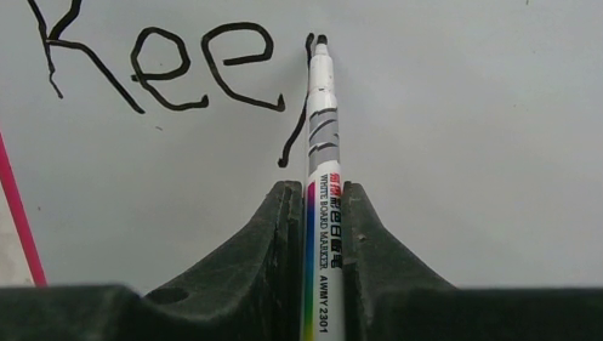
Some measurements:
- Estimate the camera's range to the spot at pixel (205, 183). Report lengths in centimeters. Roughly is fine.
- 24 centimeters.
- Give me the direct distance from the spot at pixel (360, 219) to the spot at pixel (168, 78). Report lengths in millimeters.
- 122 millimeters.
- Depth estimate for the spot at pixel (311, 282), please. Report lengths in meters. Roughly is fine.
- 0.12 meters.
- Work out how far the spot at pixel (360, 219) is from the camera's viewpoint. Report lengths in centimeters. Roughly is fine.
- 11 centimeters.
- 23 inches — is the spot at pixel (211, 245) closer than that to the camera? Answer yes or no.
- Yes.
